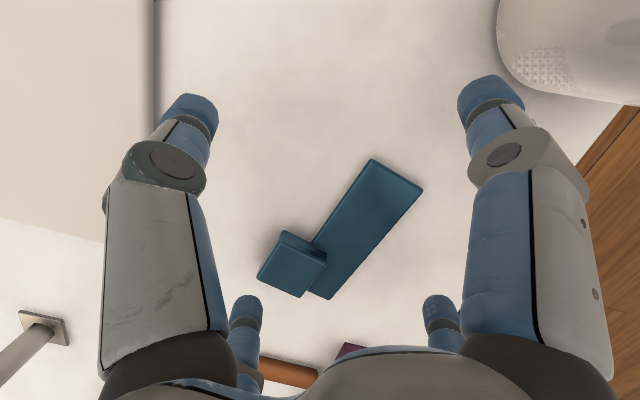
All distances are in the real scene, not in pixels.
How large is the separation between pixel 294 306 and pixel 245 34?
0.220m

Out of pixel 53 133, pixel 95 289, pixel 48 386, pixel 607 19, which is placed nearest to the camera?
pixel 607 19

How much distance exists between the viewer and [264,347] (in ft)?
0.918

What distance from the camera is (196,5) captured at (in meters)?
0.144

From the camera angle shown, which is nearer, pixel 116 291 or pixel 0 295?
pixel 116 291

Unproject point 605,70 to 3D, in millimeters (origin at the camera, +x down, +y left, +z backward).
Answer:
(-45, -100, -92)

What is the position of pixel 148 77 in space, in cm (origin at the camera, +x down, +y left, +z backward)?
(-7.2, 10.1, -15.4)

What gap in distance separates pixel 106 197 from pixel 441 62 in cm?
17.0

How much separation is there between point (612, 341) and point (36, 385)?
212.9cm

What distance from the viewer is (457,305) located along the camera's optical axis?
0.781ft

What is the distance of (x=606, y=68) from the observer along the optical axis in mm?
91

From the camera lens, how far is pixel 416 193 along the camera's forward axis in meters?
0.184

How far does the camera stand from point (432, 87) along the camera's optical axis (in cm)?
15.7

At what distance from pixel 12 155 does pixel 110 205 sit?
0.639 feet

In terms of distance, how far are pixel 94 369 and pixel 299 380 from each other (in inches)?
9.84

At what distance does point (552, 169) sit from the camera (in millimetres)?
61

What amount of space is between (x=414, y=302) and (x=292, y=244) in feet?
0.424

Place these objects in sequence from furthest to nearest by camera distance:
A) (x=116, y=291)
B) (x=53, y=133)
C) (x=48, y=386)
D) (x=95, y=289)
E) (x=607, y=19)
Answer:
1. (x=48, y=386)
2. (x=95, y=289)
3. (x=53, y=133)
4. (x=607, y=19)
5. (x=116, y=291)

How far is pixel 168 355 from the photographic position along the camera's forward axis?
0.044 meters

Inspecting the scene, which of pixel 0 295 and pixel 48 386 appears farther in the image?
pixel 48 386

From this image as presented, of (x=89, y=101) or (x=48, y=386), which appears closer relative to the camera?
(x=89, y=101)

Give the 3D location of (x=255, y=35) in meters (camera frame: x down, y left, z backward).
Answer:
(-0.093, 0.037, -0.149)

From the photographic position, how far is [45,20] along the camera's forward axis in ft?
0.460
